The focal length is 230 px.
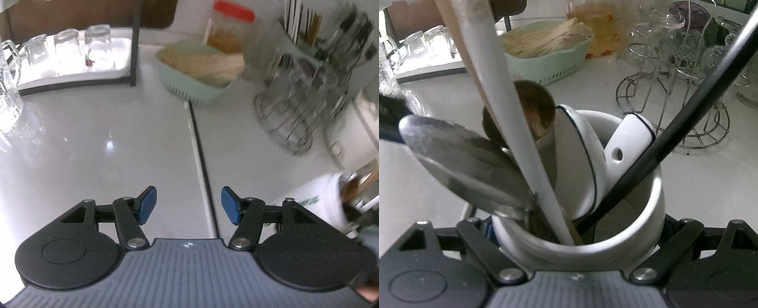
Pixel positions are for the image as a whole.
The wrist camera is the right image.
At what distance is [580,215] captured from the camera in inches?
3.55

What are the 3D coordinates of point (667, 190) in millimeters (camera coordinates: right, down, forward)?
(100, 37, 214)

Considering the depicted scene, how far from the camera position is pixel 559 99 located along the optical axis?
310 millimetres

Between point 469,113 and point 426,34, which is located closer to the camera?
point 469,113

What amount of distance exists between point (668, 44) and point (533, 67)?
0.578 feet

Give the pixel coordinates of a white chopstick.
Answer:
[501, 71]

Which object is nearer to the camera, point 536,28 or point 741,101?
point 741,101

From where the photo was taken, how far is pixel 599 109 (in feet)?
0.962

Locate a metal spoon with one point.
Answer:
(464,158)

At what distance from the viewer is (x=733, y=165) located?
0.735ft

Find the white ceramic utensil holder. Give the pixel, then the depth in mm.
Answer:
(639, 229), 75 mm

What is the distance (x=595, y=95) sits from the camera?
1.025 ft

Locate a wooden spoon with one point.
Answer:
[541, 105]

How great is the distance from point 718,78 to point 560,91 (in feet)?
0.921

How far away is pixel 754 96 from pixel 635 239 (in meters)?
0.337

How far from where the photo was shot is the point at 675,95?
0.301m

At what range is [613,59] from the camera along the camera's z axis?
378mm

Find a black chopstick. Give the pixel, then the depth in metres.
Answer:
[691,117], 0.065 metres

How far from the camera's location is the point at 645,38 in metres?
0.244

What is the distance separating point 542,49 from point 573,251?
289mm

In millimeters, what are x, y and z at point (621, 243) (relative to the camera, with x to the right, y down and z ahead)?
(18, 31, 73)

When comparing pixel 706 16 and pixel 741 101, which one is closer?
pixel 706 16
